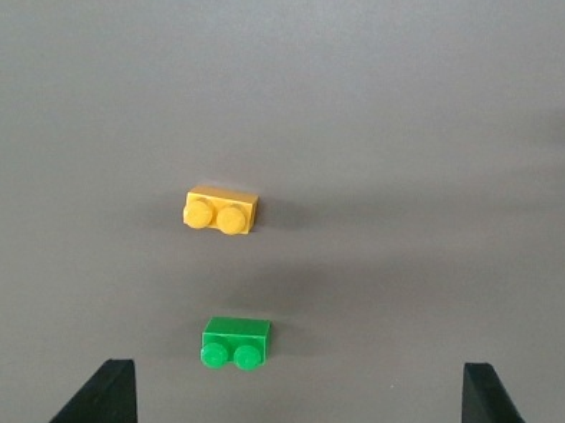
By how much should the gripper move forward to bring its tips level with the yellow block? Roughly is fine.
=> The gripper's remaining advance to be level with the yellow block is 35 centimetres.
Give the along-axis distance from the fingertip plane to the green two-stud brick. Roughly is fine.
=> The axial distance from the jaws to the green two-stud brick is 37 centimetres.
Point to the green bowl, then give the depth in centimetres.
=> I can't answer that: there isn't a green bowl in the photo.
